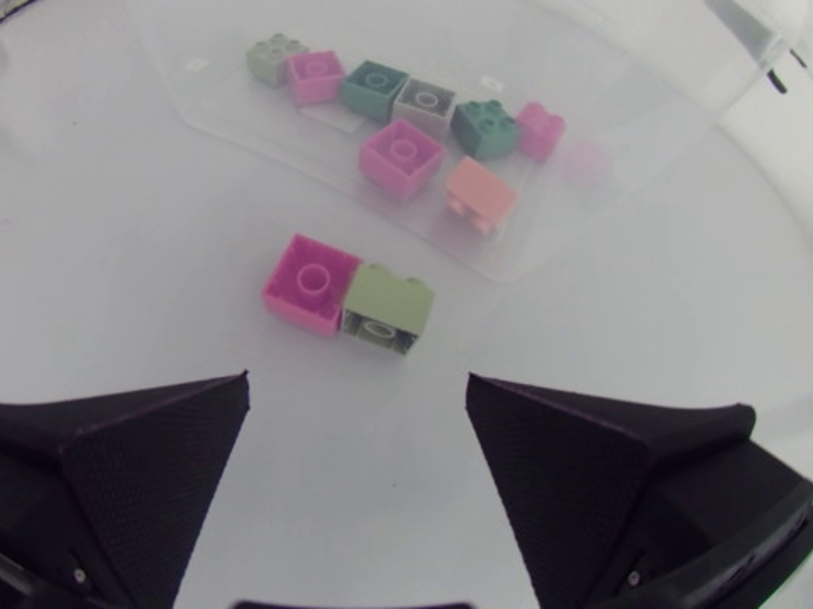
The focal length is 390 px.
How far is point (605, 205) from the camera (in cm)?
21.8
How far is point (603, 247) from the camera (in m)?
0.20
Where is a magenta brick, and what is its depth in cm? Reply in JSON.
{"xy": [315, 70], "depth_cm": 21.7}
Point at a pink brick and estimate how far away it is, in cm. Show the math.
Pixel: (307, 285)
Edge pixels: (295, 321), (325, 246)
Size in the image = √((325 - 295)² + (321 - 246)²) = 81 px
Real size ≈ 3.4 cm
Depth = focal length × real size / size in the image = 390 × 3.4 / 81 = 16.4 cm
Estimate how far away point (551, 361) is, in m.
0.17
